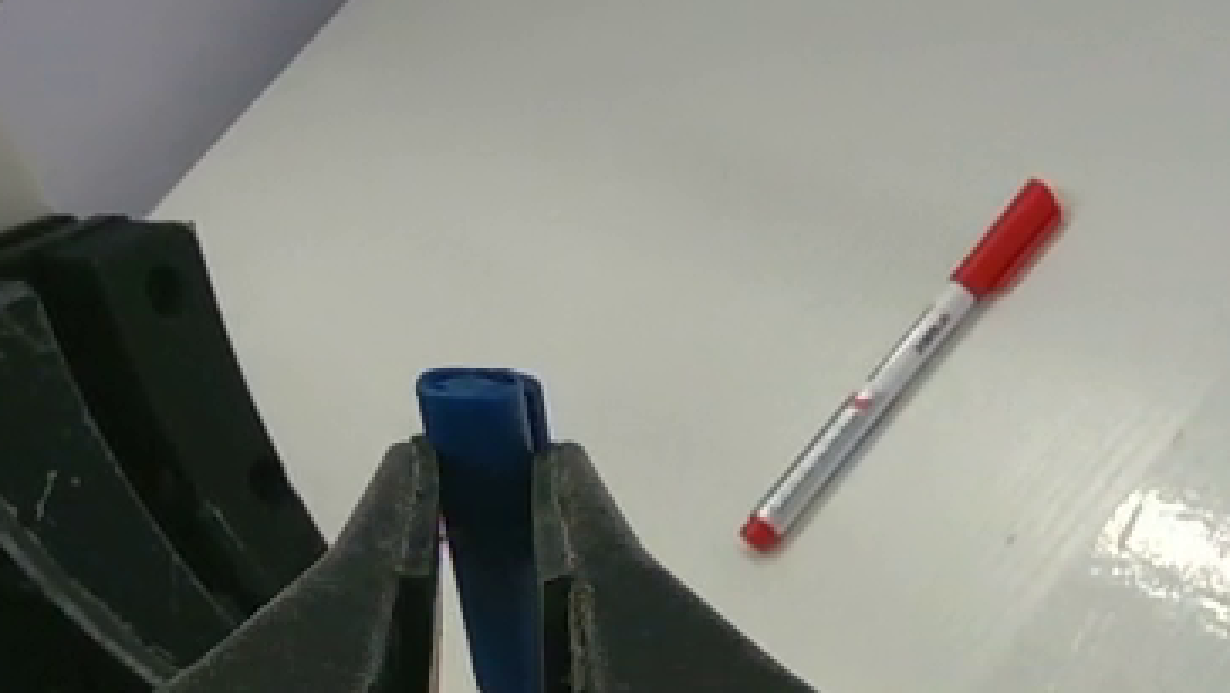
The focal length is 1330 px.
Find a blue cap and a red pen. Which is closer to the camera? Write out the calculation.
Blue cap: at (484, 410), depth ~ 14.2 cm
Red pen: at (900, 383), depth ~ 39.4 cm
Compare the depths: 14.2 < 39.4
Closer to the camera: blue cap
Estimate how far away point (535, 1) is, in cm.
64.1
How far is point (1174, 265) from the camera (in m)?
0.370
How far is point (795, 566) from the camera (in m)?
0.383
